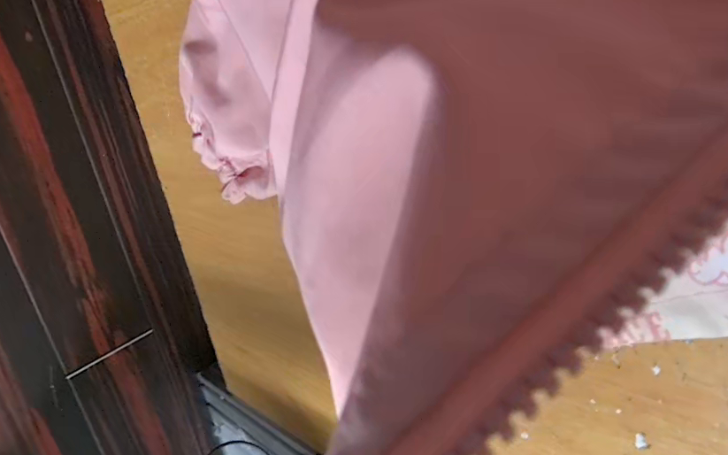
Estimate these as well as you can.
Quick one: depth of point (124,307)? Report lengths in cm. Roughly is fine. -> 65 cm
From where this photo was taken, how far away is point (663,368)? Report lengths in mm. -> 266 mm
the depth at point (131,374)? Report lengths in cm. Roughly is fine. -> 67 cm
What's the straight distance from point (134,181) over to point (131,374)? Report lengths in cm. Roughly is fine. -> 22 cm
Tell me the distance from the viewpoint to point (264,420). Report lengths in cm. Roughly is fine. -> 62 cm
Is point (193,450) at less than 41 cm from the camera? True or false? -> false
